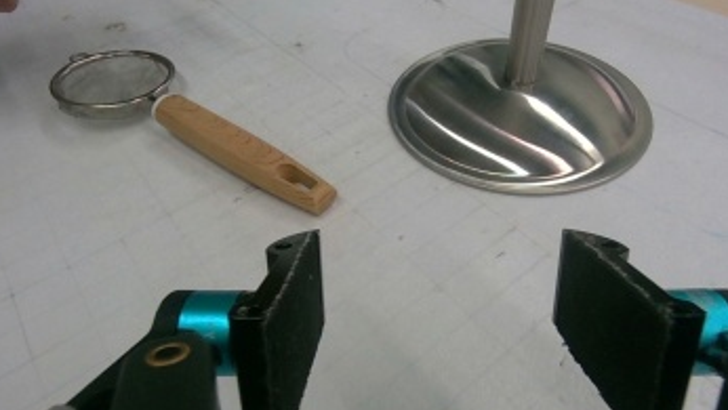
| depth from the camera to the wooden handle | 223 millimeters |
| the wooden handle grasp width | 20 millimeters |
